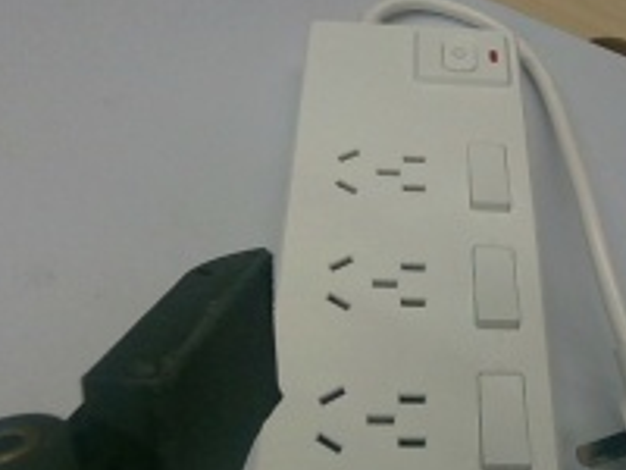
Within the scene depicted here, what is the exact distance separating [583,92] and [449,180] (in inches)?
3.78

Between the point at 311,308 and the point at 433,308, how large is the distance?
0.038m

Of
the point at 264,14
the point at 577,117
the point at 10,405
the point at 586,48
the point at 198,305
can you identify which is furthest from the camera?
the point at 264,14

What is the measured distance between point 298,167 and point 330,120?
2.5 centimetres

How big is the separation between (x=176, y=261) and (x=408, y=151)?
0.091 m

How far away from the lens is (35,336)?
0.798 feet

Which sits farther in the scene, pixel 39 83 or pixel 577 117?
pixel 39 83

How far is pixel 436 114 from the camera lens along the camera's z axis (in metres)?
0.254

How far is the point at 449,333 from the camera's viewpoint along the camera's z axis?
0.666 feet

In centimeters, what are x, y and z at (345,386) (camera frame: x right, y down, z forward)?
(1.0, 4.4, 19.7)

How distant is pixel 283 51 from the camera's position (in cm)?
31.0

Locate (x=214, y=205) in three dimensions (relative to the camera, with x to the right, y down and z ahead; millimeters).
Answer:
(-35, -11, 267)

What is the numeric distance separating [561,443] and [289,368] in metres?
0.089

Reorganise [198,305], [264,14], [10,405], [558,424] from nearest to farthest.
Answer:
[198,305], [558,424], [10,405], [264,14]

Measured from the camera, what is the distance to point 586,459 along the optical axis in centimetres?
18.7

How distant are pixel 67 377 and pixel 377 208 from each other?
0.372 feet

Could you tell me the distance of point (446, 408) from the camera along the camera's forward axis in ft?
0.625

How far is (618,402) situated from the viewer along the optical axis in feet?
0.687

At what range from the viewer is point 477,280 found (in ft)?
0.694

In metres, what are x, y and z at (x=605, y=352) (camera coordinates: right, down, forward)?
(0.100, 0.040, 0.219)

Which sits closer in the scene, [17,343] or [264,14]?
[17,343]

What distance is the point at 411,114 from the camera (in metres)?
0.255

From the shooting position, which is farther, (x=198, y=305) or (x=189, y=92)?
(x=189, y=92)
